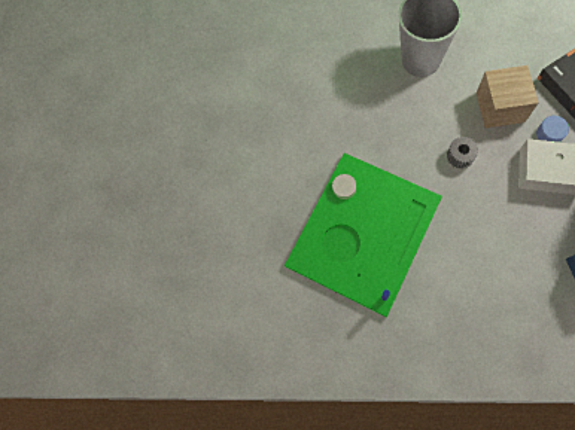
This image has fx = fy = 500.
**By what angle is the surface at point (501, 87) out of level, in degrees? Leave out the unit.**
0

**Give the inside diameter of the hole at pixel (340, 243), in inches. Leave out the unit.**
1.8

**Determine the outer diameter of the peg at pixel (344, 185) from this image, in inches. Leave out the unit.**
1.1

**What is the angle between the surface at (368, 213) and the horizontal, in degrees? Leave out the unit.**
0

